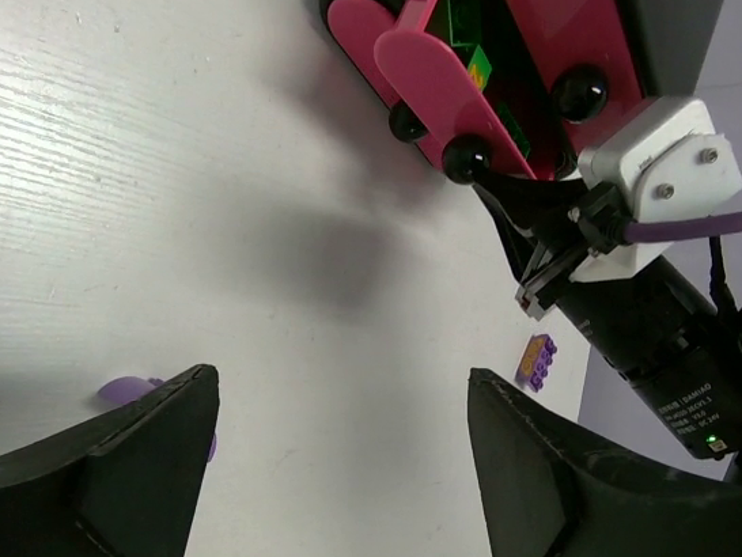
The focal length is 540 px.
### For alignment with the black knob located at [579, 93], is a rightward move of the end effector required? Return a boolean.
True

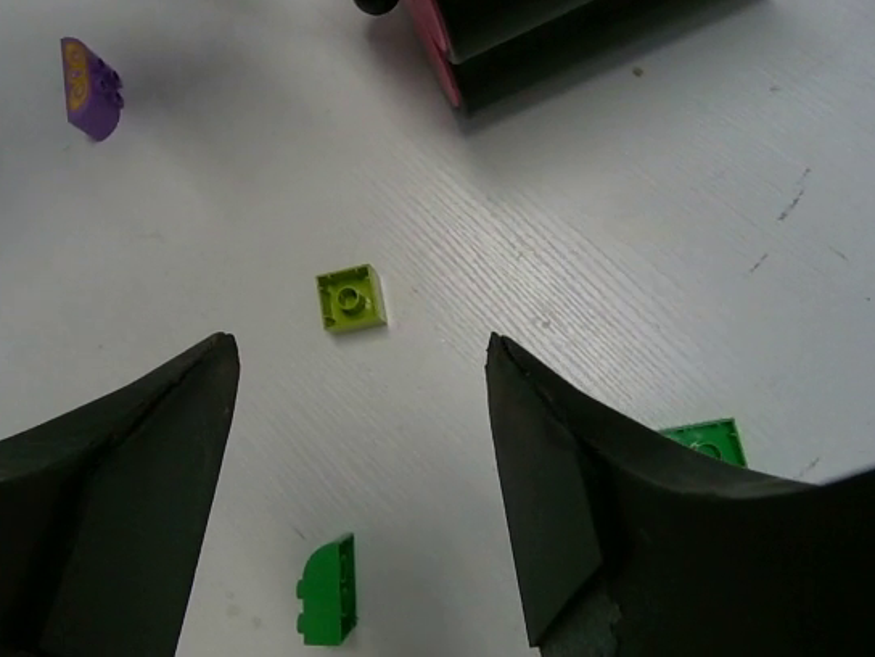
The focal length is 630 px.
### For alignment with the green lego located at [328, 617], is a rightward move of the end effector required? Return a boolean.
False

